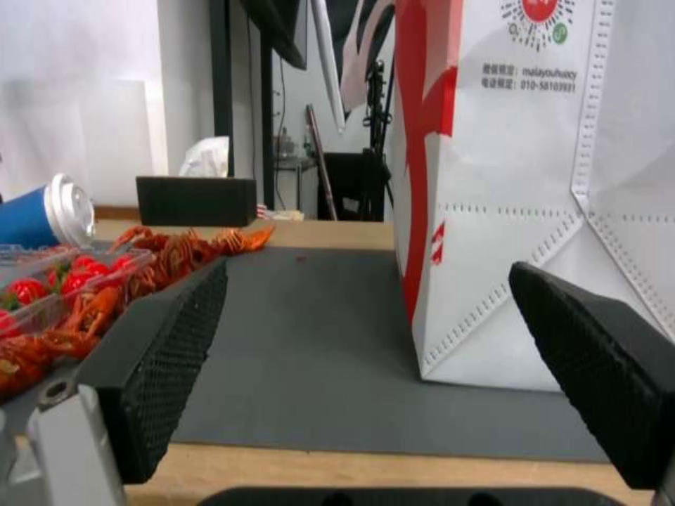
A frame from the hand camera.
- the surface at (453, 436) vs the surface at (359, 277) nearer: the surface at (453, 436)
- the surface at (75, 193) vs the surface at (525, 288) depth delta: 40.2 cm
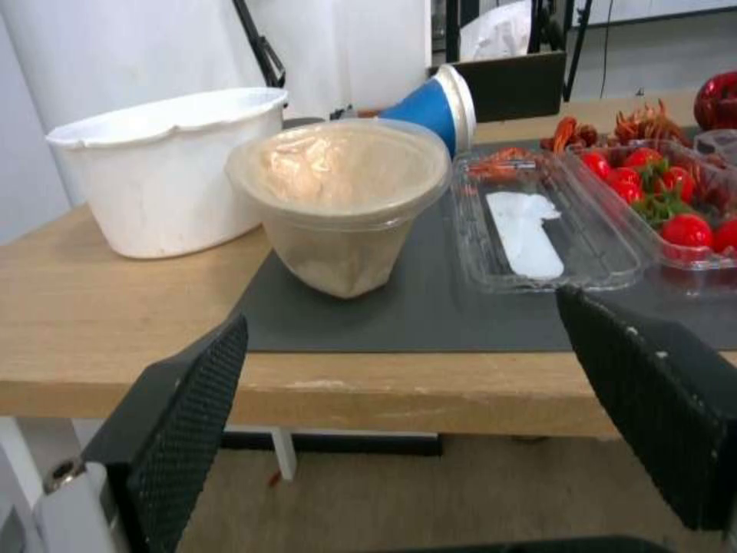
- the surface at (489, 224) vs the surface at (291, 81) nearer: the surface at (489, 224)
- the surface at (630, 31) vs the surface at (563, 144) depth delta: 196.3 cm
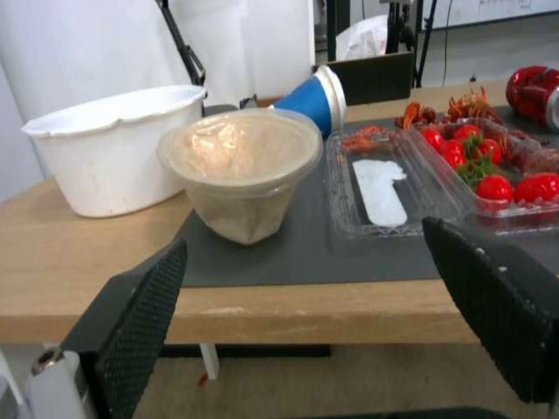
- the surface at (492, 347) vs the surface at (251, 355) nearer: the surface at (492, 347)
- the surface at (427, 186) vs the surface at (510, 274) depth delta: 20.7 cm
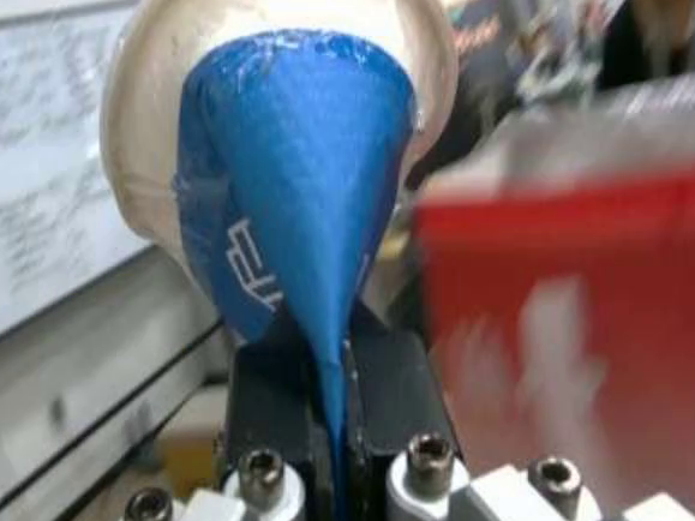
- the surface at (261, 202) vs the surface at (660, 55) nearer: the surface at (261, 202)
